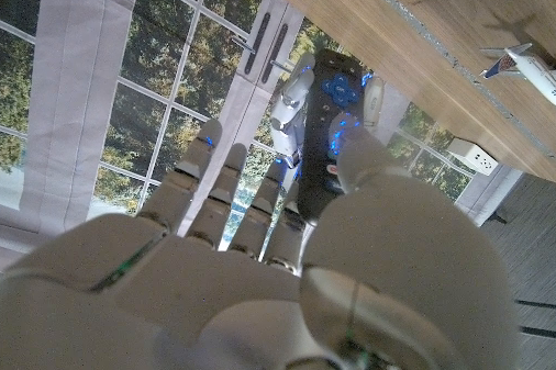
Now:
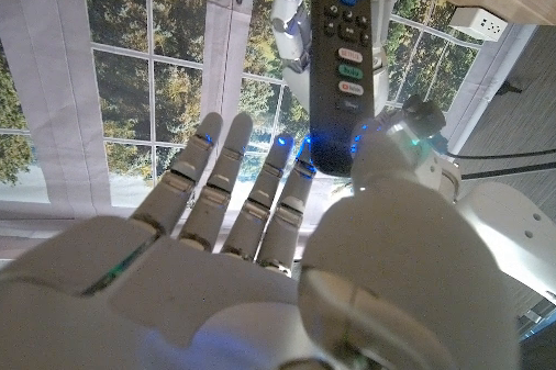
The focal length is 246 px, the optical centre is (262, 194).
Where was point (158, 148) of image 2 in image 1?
[151, 186]
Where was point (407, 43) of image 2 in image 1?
[407, 155]
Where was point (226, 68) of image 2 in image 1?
[238, 132]
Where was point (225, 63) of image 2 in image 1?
[239, 127]
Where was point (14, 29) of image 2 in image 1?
[51, 46]
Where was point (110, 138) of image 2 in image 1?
[106, 164]
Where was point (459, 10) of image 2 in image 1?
[457, 140]
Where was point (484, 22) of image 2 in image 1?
[477, 156]
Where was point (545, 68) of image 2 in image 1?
[528, 208]
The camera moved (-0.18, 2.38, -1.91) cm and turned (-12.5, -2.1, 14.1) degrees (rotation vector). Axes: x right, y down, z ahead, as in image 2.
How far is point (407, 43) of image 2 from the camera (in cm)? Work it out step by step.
Match in image 1: (407, 155)
Lens distortion: small, but non-square pixels can throw off triangulation
Estimated depth ~ 71.9 cm
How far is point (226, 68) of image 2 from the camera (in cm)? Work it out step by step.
Match in image 1: (238, 132)
Lens distortion: small, but non-square pixels can throw off triangulation
Estimated depth ~ 62.2 cm
